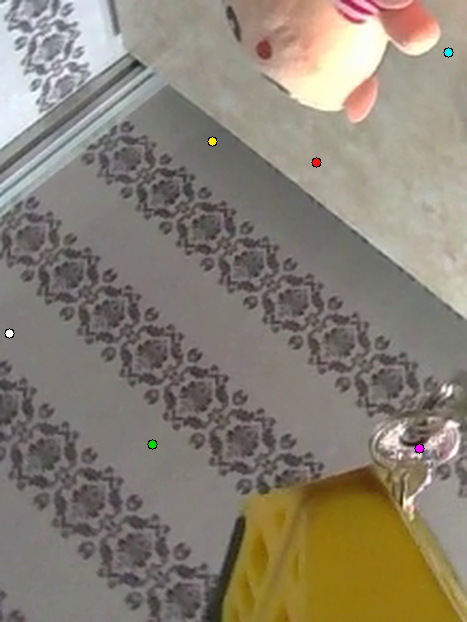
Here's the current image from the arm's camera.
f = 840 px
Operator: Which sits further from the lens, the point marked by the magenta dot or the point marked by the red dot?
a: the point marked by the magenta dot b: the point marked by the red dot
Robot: b
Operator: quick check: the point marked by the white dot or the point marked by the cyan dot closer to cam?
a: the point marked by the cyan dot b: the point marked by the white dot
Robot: a
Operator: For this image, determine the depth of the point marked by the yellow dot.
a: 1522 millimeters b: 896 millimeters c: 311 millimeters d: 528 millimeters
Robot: b
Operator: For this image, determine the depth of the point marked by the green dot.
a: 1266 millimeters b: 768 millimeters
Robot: b
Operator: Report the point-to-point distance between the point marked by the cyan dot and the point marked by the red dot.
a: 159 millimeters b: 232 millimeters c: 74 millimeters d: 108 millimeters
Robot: b
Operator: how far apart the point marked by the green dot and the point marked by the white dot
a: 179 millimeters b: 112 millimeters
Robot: a
